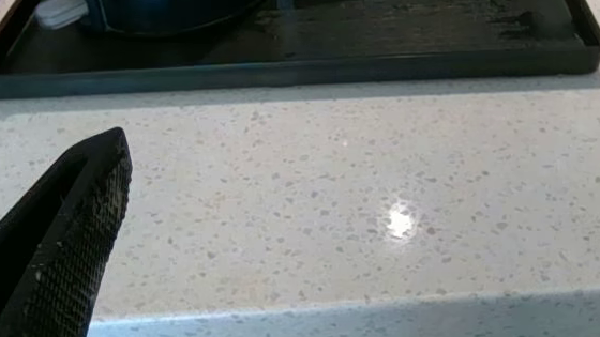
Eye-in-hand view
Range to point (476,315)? 0.274m.
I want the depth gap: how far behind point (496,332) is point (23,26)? 0.153m.
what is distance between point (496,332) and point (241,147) 0.148m.
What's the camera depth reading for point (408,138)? 0.338m.
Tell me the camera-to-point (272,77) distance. 0.371m.
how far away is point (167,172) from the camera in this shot 0.334m.
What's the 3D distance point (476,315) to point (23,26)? 0.320m.
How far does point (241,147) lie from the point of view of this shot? 0.344m.
